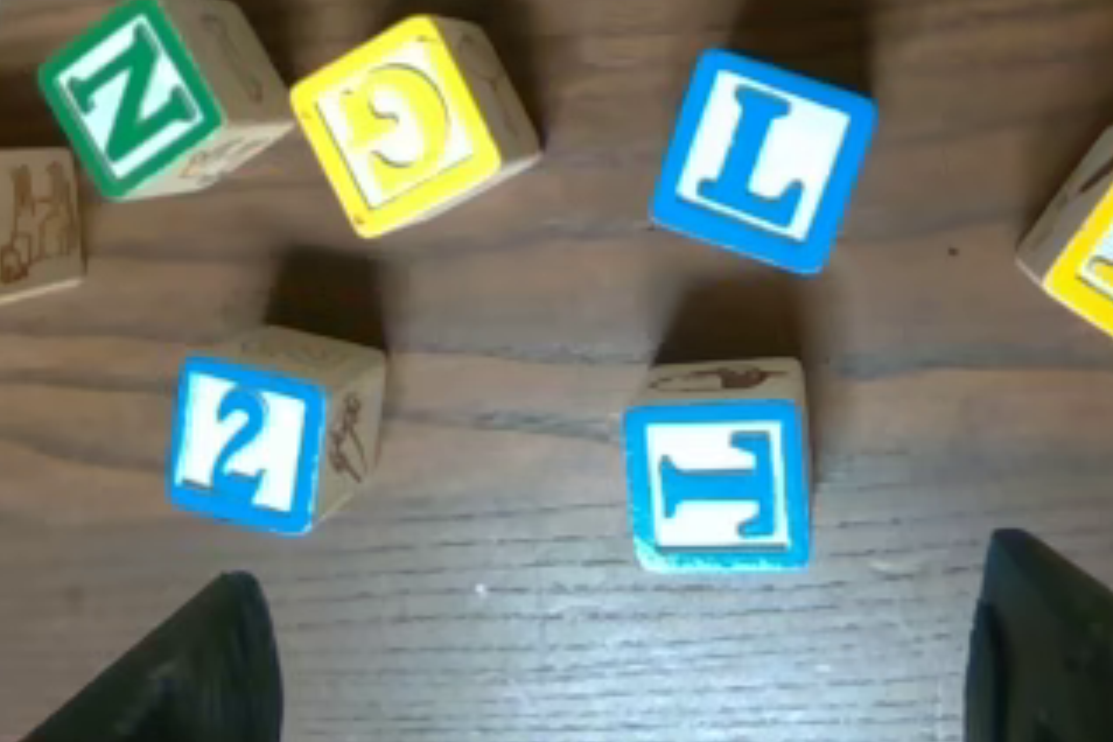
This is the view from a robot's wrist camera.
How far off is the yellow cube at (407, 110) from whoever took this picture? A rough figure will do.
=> around 8 in
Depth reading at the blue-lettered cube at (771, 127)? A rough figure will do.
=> around 7 in
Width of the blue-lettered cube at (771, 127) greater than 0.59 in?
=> yep
